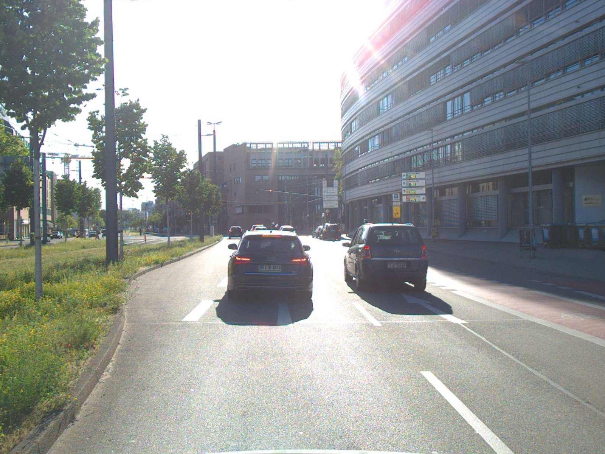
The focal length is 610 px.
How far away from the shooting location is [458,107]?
46.2 meters

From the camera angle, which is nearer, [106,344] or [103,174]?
[106,344]

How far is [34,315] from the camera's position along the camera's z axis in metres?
9.31

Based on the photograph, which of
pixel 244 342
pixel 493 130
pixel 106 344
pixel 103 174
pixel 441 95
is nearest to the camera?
pixel 106 344

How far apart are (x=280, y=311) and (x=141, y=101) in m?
14.1

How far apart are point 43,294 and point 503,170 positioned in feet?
112

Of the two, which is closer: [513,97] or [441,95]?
[513,97]

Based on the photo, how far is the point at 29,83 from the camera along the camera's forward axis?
407 inches

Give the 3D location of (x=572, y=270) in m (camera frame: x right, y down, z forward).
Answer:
(9.35, 1.44, 21.42)

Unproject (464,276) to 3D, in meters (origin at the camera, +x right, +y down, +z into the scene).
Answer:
(5.19, 1.51, 19.73)

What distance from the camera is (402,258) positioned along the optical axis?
47.3ft

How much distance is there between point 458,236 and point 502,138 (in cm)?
968

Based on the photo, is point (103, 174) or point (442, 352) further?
point (103, 174)

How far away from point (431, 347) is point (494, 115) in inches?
1402

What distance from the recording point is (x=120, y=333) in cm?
817

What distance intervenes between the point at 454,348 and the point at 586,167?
30489 mm

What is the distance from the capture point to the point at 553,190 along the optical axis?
116 feet

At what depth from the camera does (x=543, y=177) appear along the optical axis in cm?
3770

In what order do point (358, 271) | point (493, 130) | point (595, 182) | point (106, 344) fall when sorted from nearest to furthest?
1. point (106, 344)
2. point (358, 271)
3. point (595, 182)
4. point (493, 130)

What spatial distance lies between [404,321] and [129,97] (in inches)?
630

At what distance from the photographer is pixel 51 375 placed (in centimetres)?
496

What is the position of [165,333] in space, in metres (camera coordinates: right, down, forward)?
(-2.00, 1.49, 8.92)

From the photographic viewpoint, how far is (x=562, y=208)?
35.2 meters
